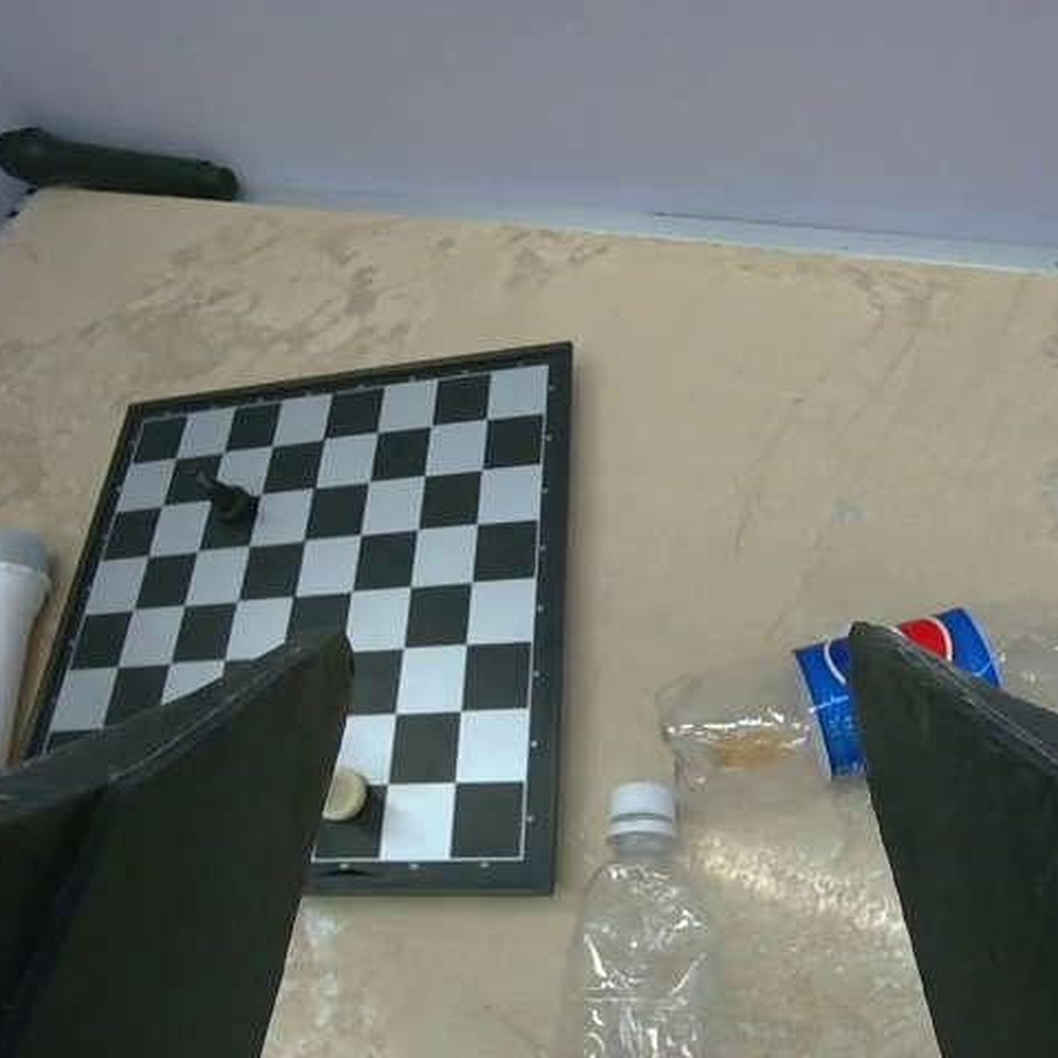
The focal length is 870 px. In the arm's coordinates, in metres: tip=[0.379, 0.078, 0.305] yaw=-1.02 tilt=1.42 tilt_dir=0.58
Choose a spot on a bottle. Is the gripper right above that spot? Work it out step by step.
Bottle: at (640, 970)
Spot straight below the gripper: (746, 898)
Error right in the image: about -0.049 m
Error up in the image: about -0.028 m
Image right, in the arm's axes = (cos(yaw), sin(yaw)) = (cos(-1.02), sin(-1.02)) = (0.523, -0.852)
Image up, in the arm's axes = (-sin(yaw), cos(yaw)) = (0.852, 0.523)
Move = error right * image right + error up * image up = -0.049 * (0.523, -0.852) + (-0.028) * (0.852, 0.523) = (-0.049, 0.027) m
New position = tip + move = (0.379, 0.078) + (-0.049, 0.027) = (0.330, 0.105) m
Distance to move = sqrt((-0.049)^2 + 0.027^2) = 0.056 m
Lined up (within 0.02 m)? 0.056 >= 0.02, so no
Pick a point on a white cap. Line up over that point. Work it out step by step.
White cap: at (644, 810)
Spot straight below the gripper: (746, 898)
Error right in the image: about -0.039 m
Error up in the image: about 0.034 m
Image right, in the arm's axes = (cos(yaw), sin(yaw)) = (cos(-1.02), sin(-1.02)) = (0.523, -0.852)
Image up, in the arm's axes = (-sin(yaw), cos(yaw)) = (0.852, 0.523)
Move = error right * image right + error up * image up = -0.039 * (0.523, -0.852) + 0.034 * (0.852, 0.523) = (0.009, 0.051) m
New position = tip + move = (0.379, 0.078) + (0.009, 0.051) = (0.388, 0.129) m
Distance to move = sqrt(0.009^2 + 0.051^2) = 0.052 m
Lined up before moving (within 0.02 m)? 0.052 >= 0.02, so no
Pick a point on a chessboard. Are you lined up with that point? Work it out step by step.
Chessboard: at (411, 486)
Spot straight below the gripper: (746, 898)
Error right in the image: about -0.172 m
Error up in the image: about 0.226 m
Image right, in the arm's axes = (cos(yaw), sin(yaw)) = (cos(-1.02), sin(-1.02)) = (0.523, -0.852)
Image up, in the arm's axes = (-sin(yaw), cos(yaw)) = (0.852, 0.523)
Move = error right * image right + error up * image up = -0.172 * (0.523, -0.852) + 0.226 * (0.852, 0.523) = (0.103, 0.265) m
New position = tip + move = (0.379, 0.078) + (0.103, 0.265) = (0.482, 0.343) m
Distance to move = sqrt(0.103^2 + 0.265^2) = 0.284 m
Lined up (within 0.02 m)? 0.284 >= 0.02, so no
